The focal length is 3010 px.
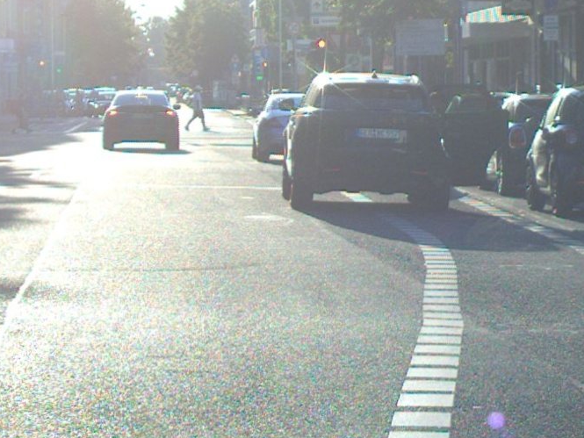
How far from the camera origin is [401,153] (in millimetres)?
35833

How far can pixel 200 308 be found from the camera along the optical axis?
791 inches

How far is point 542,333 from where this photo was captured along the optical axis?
1862 centimetres

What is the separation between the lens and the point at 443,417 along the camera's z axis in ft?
44.0

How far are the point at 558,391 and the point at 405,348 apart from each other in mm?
2384

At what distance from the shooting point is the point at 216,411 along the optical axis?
1349 cm

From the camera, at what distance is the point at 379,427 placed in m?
13.0

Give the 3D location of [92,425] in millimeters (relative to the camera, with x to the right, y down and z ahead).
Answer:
(-858, 881, 13009)

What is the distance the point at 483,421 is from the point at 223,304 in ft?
24.1

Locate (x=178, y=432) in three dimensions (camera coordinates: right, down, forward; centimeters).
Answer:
(-48, 89, 1275)

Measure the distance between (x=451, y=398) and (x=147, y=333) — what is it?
12.6 ft

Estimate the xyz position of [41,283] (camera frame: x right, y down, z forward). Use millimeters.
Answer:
(-1824, 467, 21986)

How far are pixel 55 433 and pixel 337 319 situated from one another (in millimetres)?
7013

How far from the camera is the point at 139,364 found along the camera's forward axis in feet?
51.2

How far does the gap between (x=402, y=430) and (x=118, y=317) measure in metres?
6.51

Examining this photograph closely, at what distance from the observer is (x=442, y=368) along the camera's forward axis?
1570 centimetres

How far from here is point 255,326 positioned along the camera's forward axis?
60.4 feet
